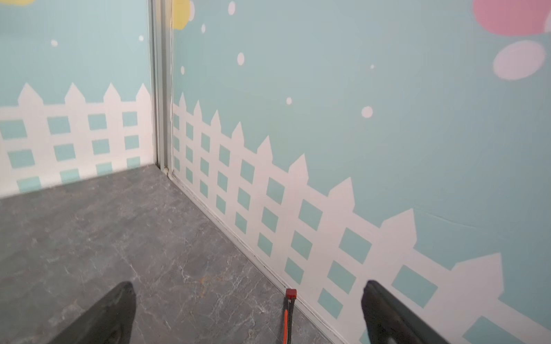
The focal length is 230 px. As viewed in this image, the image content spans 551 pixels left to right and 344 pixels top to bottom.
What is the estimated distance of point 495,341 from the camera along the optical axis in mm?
219

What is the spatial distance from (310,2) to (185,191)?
0.361 metres

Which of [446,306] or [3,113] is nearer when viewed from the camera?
[446,306]

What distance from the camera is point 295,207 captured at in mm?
325

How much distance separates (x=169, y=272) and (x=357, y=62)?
0.317 m

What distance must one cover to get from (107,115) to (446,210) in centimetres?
55.4

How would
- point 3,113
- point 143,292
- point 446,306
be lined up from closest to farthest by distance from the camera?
point 446,306
point 143,292
point 3,113

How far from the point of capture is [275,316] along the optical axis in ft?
0.927

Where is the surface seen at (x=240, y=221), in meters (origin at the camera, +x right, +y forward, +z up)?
(-0.066, 0.419, -0.083)

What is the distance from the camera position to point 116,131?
1.513ft

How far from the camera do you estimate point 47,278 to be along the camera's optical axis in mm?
246

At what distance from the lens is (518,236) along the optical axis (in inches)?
7.65

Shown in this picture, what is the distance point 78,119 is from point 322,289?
0.505 m

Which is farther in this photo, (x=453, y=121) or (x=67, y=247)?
(x=67, y=247)

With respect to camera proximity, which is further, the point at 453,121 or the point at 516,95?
the point at 453,121

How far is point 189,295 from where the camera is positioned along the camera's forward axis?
0.276 meters

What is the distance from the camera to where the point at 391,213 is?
247 mm

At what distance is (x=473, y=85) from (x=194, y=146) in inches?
16.49

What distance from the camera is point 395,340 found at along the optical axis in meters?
0.082

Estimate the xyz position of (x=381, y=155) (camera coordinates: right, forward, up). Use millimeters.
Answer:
(101, 239, 16)

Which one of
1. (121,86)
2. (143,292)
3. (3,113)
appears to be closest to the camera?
(143,292)

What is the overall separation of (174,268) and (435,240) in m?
0.294

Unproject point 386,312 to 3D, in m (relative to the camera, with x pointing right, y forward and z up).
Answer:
(0.037, 0.086, -0.045)
